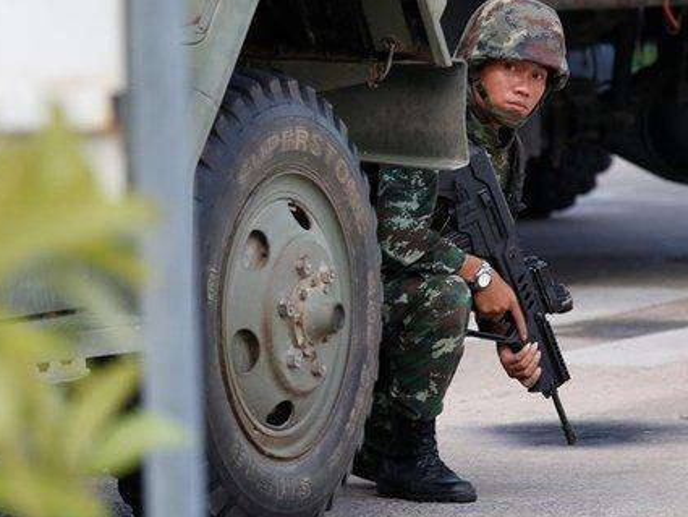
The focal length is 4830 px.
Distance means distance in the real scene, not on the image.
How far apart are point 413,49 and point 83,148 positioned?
8.74 metres

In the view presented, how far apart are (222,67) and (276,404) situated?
992 millimetres

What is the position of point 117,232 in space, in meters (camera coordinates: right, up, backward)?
(-0.12, 0.01, -2.48)

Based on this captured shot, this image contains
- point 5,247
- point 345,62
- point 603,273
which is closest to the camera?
point 5,247

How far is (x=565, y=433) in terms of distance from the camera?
1418cm

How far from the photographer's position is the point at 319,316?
414 inches

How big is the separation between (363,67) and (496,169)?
58.2 inches

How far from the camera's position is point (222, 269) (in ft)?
32.6

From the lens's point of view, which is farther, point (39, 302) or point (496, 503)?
point (496, 503)

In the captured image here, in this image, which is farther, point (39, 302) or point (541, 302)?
point (541, 302)

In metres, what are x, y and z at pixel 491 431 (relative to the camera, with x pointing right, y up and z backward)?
(0.45, -0.53, -14.92)

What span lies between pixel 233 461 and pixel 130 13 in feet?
21.2

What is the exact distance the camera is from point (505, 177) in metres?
13.2

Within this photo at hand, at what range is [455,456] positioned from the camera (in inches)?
544

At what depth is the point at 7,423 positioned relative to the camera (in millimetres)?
2450

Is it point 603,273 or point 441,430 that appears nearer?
point 441,430

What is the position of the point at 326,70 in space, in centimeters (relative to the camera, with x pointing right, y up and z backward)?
(-4, 45, -1170)

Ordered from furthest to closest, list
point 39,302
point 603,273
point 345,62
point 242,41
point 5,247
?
point 603,273 > point 345,62 > point 242,41 > point 39,302 > point 5,247

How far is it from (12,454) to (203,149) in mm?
7433

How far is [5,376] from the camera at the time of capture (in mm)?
2474

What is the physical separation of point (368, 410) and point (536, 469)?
6.86 feet

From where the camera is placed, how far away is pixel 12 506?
2.56 meters

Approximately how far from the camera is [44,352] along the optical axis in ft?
8.37
